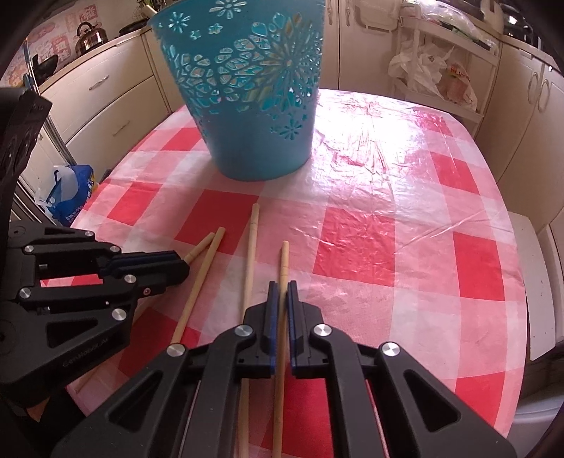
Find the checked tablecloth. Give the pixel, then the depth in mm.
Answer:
[353,242], 146 mm

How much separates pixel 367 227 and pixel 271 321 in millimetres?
103

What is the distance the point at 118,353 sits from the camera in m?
0.108

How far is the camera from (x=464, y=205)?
0.151 meters

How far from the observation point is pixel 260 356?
0.071 m

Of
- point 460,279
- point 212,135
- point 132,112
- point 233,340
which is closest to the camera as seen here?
point 233,340

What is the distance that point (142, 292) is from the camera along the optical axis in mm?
98

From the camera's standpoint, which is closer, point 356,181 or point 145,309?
point 145,309

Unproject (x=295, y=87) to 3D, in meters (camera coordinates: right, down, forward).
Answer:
(0.008, -0.101, 0.122)

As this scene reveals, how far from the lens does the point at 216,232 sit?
161mm

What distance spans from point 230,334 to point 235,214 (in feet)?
0.361

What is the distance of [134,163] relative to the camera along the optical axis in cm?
23.3

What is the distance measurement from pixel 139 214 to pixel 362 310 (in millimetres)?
211

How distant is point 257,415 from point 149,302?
10.7 centimetres

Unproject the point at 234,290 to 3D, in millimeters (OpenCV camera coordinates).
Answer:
(-32, 35, 134)

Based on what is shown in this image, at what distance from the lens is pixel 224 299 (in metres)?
0.131

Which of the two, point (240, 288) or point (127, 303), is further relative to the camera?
point (240, 288)

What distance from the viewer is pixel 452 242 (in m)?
0.134
